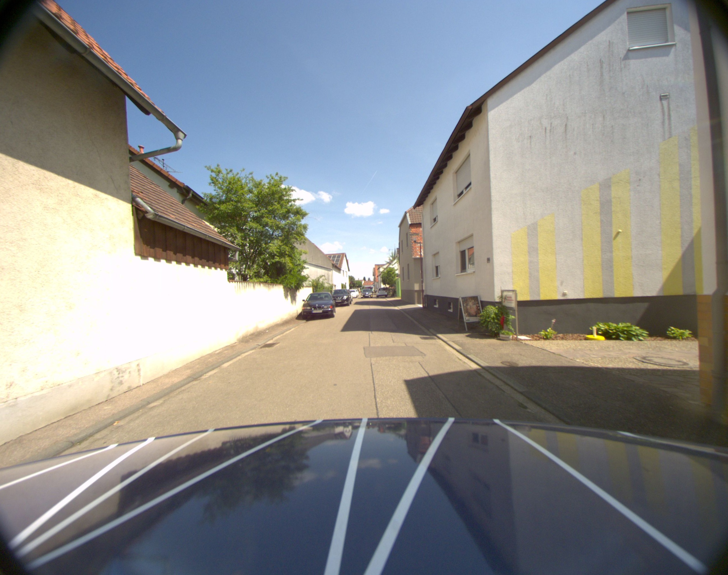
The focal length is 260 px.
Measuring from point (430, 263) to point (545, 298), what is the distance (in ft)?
27.0

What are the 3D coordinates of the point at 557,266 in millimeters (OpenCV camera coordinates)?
(5513, -677, 7333)

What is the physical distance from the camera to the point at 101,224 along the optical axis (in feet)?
12.8

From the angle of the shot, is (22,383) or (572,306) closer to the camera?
(22,383)

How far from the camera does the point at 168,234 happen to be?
492 cm

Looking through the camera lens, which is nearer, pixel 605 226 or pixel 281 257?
pixel 605 226

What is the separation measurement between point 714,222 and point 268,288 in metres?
11.3

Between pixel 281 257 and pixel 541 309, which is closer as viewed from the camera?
pixel 541 309

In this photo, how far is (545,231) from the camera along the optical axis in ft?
24.2

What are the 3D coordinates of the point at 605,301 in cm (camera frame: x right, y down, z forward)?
(674, 33, 719)

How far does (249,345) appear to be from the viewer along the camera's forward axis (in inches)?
324

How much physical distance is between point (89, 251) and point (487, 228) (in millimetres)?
8944

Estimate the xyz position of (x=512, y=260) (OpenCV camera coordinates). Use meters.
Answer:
(4.30, -0.87, 7.49)

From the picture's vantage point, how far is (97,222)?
384 centimetres

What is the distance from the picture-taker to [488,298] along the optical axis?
8.01m

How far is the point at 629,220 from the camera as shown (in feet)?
23.1

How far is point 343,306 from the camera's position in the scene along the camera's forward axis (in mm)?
23992

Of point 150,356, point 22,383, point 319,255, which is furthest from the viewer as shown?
point 319,255

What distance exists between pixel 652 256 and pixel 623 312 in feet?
5.51

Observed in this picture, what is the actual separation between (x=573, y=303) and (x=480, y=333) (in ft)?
9.07

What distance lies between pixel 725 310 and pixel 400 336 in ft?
22.6

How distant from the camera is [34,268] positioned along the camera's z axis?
308cm

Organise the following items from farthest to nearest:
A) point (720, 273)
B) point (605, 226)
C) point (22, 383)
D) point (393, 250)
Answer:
point (393, 250), point (605, 226), point (22, 383), point (720, 273)
